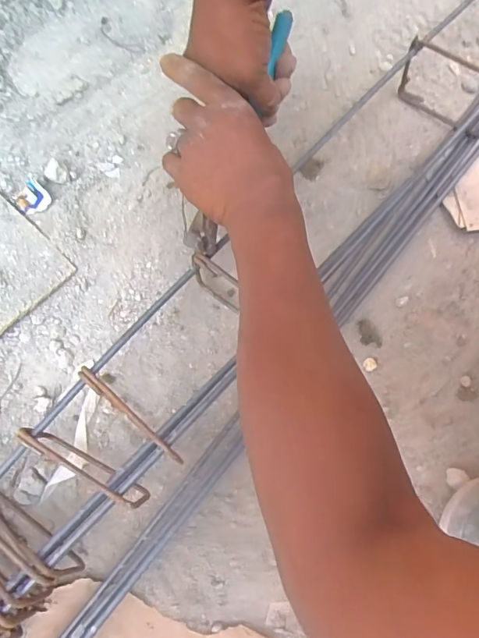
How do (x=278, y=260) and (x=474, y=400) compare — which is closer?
(x=278, y=260)

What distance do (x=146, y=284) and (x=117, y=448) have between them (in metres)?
0.162

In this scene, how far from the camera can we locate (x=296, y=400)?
0.240 m

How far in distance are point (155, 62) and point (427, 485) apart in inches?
21.50

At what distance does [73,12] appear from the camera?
0.566m

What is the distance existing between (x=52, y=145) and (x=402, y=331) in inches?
16.60

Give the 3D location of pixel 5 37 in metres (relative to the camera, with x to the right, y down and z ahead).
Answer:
(-0.274, -0.328, 0.542)

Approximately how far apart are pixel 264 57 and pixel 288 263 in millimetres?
169

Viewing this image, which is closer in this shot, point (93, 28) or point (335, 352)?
point (335, 352)

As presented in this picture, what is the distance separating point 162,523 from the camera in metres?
0.375

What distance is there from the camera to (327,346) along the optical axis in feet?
0.835

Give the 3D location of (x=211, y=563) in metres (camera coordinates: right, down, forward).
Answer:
(-0.025, 0.211, 0.401)

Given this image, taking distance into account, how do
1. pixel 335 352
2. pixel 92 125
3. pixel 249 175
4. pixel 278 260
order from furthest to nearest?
pixel 92 125 > pixel 249 175 > pixel 278 260 > pixel 335 352

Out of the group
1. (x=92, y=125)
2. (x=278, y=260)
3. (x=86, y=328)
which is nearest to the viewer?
(x=278, y=260)

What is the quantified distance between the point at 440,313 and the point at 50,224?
1.337ft

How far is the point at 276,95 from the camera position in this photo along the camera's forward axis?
375mm

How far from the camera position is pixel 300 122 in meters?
0.518

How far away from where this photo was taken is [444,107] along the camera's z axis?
530 mm

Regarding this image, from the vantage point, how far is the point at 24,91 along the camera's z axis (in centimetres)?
53.0

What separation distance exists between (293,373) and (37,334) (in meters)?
0.311

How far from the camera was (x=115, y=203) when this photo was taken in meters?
0.493

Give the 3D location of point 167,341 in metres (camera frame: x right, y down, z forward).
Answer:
(-0.071, 0.022, 0.456)
